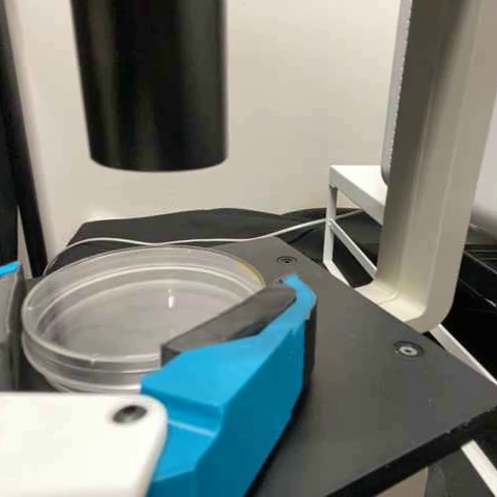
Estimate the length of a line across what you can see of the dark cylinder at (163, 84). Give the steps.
True span ≈ 4.1 cm
Opposite edges: (81, 86), (225, 84)
Apparent span = √((225 − 81)² + (86 − 84)²) = 144 px
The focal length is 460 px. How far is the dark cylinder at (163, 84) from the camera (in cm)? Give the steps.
Distance = focal length × true span / apparent span = 460 × 4.1 / 144 = 13.1 cm
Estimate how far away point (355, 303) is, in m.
0.224
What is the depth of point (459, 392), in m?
0.168
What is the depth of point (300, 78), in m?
0.816
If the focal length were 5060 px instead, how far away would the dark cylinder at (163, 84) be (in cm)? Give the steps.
Distance = focal length × true span / apparent span = 5060 × 4.1 / 144 = 144.1 cm
